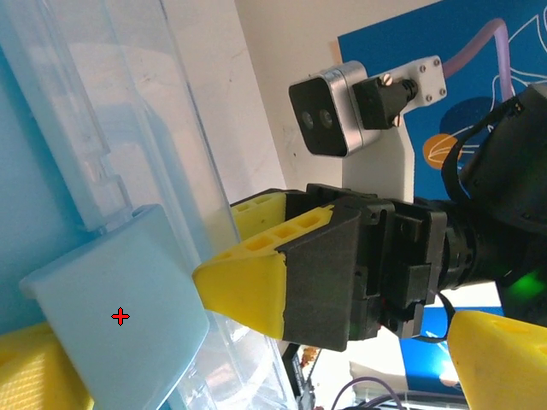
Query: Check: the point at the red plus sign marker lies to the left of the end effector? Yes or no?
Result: Yes
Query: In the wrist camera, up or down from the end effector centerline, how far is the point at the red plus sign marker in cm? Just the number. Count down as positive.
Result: -0.9
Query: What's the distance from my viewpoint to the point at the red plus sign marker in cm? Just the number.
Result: 8.5
